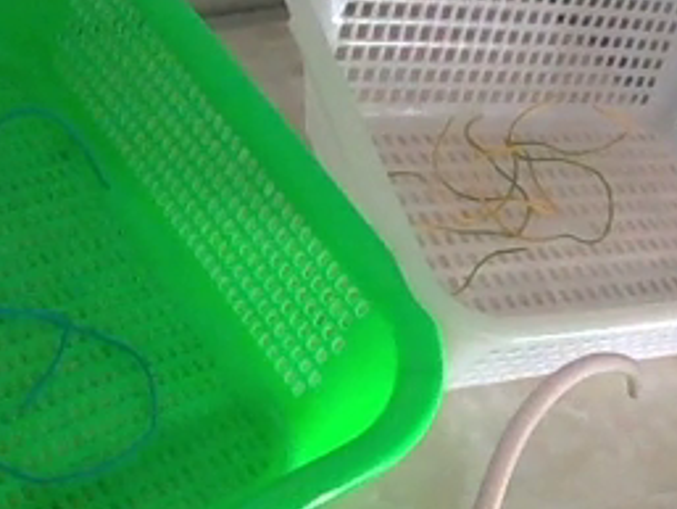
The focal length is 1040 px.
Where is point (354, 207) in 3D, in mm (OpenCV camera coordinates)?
(8, -21, 460)

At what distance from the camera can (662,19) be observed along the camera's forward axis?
675 millimetres

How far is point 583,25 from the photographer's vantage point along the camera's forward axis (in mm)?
655

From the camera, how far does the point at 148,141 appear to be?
0.530 m

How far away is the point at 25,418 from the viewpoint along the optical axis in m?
0.452

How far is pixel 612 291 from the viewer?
60.0 centimetres

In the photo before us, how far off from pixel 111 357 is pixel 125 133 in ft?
0.407

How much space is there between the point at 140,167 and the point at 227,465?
0.163m

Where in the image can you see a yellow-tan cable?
(514,185)

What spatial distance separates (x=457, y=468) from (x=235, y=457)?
0.108m

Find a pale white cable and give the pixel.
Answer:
[507, 460]

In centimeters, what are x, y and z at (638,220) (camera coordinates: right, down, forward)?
(19.2, -2.2, 64.8)

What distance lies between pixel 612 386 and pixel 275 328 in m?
0.198

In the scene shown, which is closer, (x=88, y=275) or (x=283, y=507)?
(x=283, y=507)

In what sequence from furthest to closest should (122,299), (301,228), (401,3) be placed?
(401,3) → (122,299) → (301,228)

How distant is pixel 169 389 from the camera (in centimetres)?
47.9

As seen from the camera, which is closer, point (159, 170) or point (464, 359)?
point (464, 359)

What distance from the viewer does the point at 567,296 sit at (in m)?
0.585

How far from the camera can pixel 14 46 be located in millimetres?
577
